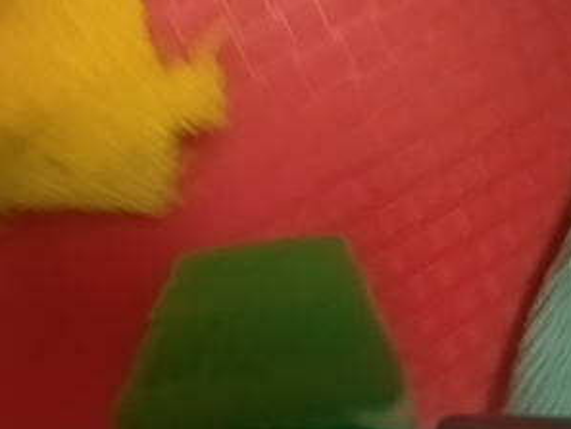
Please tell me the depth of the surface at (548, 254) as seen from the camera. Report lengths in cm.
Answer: 14 centimeters.
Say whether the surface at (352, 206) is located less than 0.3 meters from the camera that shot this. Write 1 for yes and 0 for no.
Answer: 1
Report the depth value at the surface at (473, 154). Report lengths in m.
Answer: Roughly 0.13 meters from the viewpoint.
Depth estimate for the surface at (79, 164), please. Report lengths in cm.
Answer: About 10 centimeters from the camera.
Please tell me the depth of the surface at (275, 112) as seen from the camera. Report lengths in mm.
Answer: 123 millimeters, roughly.
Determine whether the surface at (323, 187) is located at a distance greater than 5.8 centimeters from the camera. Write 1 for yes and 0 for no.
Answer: 1
